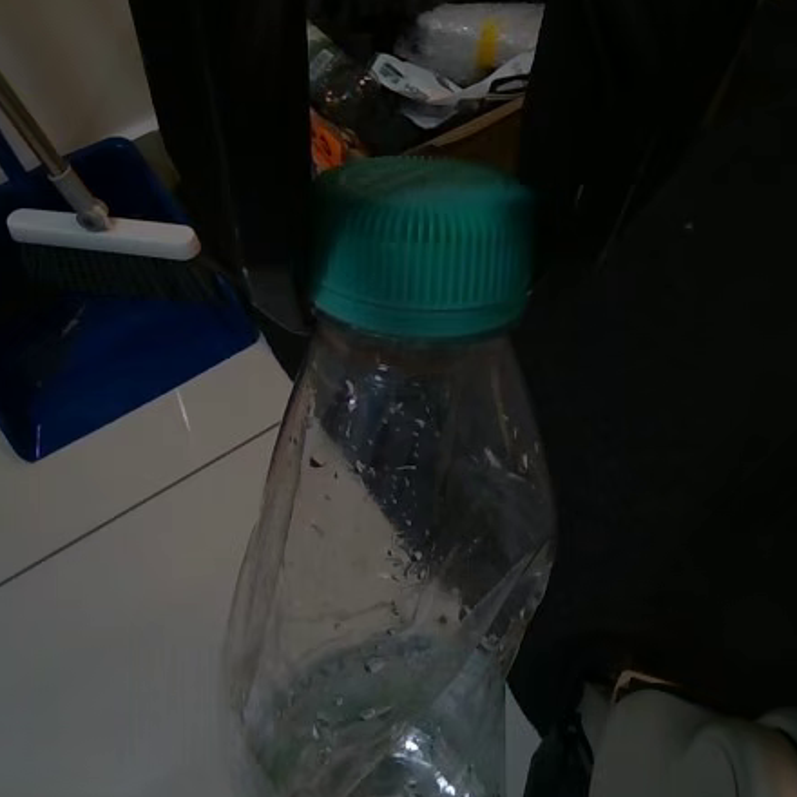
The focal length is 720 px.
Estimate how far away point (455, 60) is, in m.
0.734
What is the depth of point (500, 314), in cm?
8.7
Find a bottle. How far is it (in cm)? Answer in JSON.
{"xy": [412, 287], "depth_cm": 8.3}
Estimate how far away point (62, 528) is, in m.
0.671
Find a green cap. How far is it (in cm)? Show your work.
Position in the image: (424, 238)
Opposite edges: (318, 246), (532, 250)
Apparent size = sqrt((532 - 318)^2 + (250 - 246)^2) = 214 px
Actual size ≈ 2.5 cm
Depth = focal length * actual size / apparent size = 720 * 2.5 / 214 = 8.4 cm
